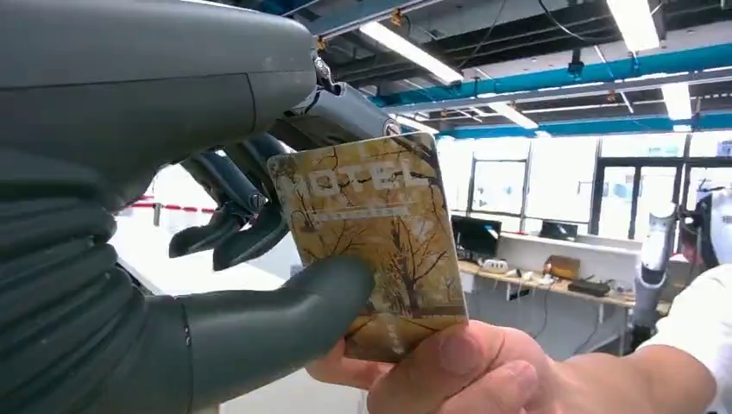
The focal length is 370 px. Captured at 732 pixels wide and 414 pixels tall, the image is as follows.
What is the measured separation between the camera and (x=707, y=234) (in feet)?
4.472

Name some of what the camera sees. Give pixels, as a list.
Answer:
- hotel card (371, 241)
